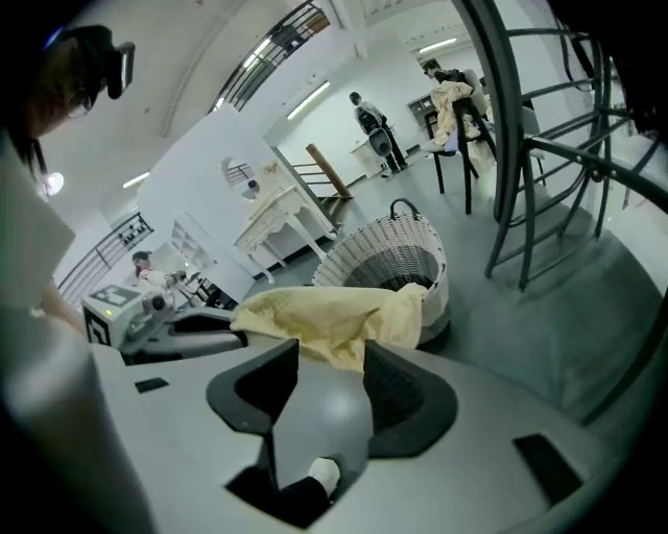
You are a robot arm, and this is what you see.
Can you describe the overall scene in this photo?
A wide, fisheye view shows a bright indoor space with white walls, a grey-green floor and several people in it. Black gripper jaws are in the foreground, with fabric and a woven container just beyond them. Furniture, including chairs and a pale ornate table, stands further back.
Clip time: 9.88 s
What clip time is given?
9.88 s
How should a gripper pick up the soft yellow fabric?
Pinch a fold of it gently and lift slowly so it doesn't snag.
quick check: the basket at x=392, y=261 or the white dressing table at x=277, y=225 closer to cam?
The basket
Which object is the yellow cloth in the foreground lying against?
It is draped against the woven basket.
